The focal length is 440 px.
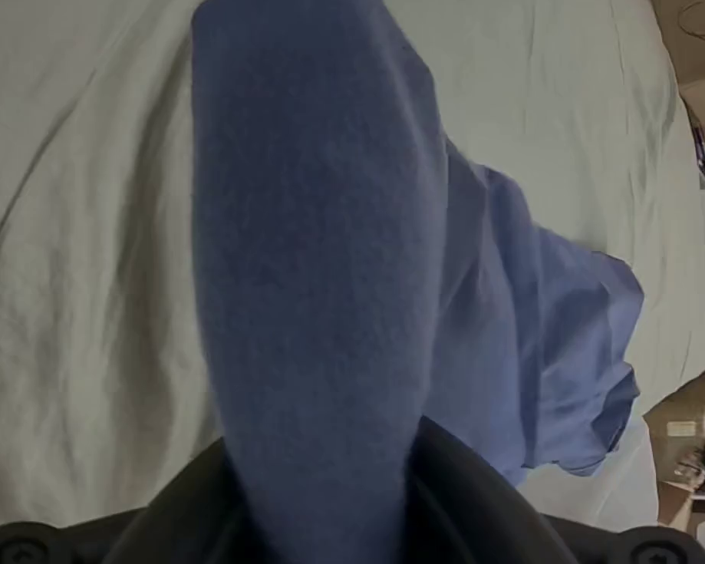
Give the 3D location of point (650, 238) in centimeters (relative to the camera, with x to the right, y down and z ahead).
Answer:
(37.4, -3.9, 46.6)

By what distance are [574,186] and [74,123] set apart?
370 millimetres

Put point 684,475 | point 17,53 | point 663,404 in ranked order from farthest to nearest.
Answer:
point 663,404 > point 684,475 > point 17,53

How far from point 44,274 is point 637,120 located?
0.634 m

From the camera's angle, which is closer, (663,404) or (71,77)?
(71,77)

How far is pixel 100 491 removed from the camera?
0.484 ft

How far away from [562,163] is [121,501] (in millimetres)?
381

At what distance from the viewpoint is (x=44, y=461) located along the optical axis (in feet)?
0.442

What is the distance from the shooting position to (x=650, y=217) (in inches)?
18.34

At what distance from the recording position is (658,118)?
21.44 inches

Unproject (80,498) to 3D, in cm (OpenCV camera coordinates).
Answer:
(-10.6, 9.3, 14.3)

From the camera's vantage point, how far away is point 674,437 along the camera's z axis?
122.6 cm

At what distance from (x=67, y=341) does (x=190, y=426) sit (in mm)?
60

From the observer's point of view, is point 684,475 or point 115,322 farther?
point 684,475

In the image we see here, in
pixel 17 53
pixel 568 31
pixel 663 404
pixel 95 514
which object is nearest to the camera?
pixel 17 53

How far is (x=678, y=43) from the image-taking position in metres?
0.705

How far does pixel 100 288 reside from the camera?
0.490 ft

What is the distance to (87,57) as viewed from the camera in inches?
5.43

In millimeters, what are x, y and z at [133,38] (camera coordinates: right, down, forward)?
(-94, -99, 148)

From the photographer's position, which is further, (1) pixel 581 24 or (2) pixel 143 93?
(1) pixel 581 24

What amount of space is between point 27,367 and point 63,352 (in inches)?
0.62

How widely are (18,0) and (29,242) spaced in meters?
0.101

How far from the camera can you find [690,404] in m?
1.258
